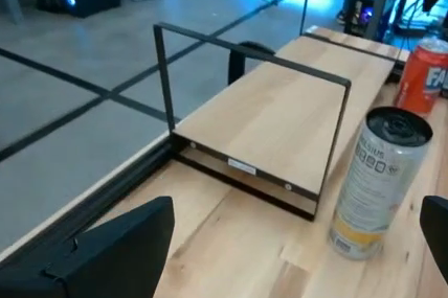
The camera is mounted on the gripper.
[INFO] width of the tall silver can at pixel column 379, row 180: 0.05 meters.
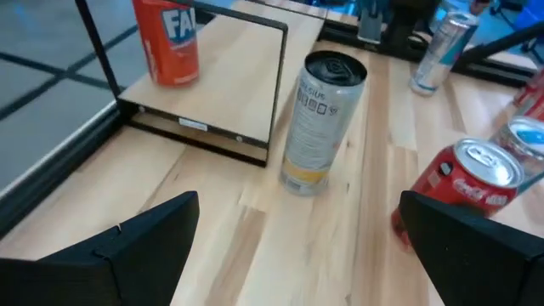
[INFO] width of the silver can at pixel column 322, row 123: 0.05 meters.
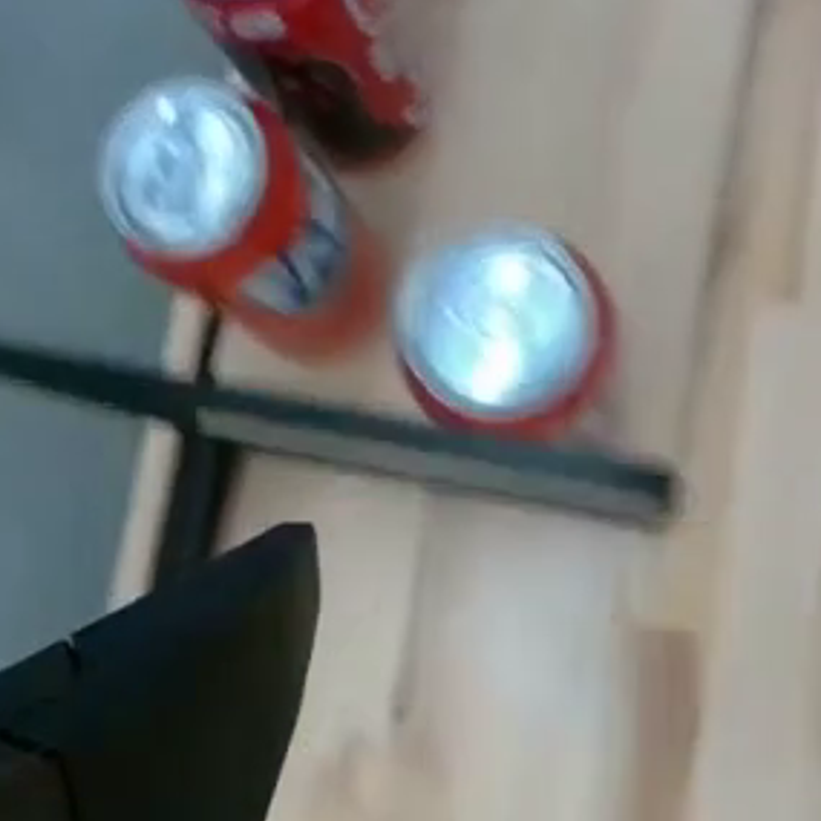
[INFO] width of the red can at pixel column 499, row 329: 0.06 meters.
